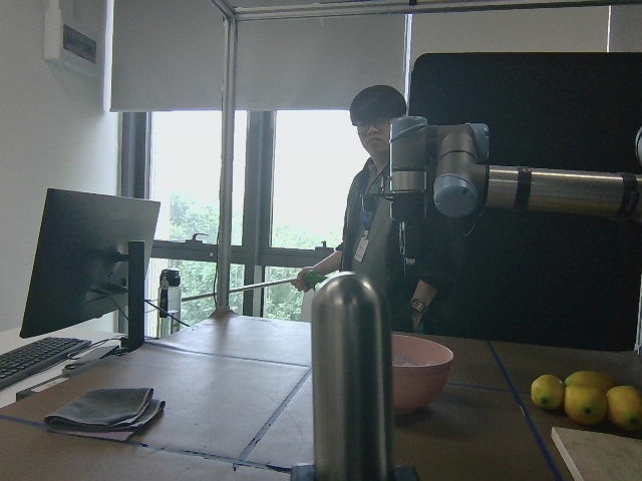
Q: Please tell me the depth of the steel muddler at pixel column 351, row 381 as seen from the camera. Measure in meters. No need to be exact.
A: 0.12 m
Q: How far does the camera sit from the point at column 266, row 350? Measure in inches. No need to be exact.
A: 43 in
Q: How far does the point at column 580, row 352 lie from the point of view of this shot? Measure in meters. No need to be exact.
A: 1.22 m
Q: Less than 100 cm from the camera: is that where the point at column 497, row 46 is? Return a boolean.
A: false
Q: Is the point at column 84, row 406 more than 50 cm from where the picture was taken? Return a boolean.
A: true
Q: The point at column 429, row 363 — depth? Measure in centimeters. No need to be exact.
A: 85 cm
